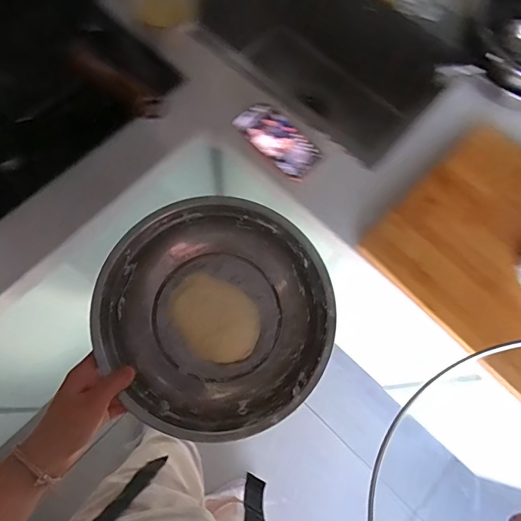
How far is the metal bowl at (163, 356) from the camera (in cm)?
45.2
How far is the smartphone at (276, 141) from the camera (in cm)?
73.3
